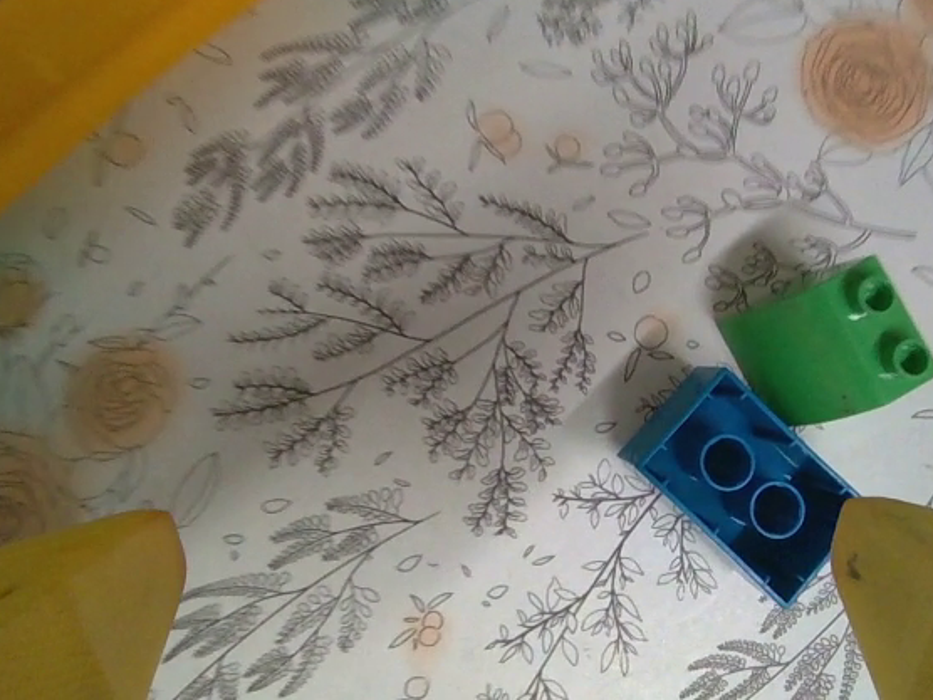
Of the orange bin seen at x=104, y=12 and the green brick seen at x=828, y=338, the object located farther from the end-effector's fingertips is the orange bin.
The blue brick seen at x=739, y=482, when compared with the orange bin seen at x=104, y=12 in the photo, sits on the right.
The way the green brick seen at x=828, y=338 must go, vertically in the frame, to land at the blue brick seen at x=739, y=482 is down.
